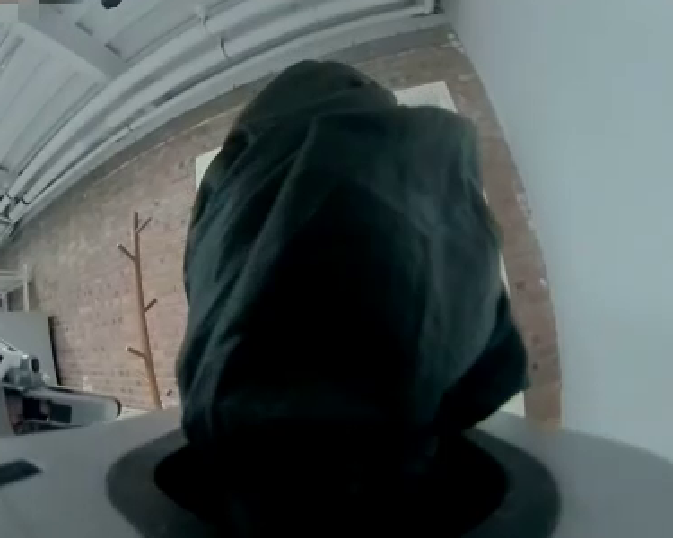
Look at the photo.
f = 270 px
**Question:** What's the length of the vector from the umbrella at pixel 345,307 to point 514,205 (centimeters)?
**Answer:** 123.7 cm

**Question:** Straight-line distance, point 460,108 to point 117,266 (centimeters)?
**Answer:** 216.4 cm

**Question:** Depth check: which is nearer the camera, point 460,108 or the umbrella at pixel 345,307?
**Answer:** The umbrella at pixel 345,307

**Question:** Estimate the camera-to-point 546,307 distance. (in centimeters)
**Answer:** 96.4 cm

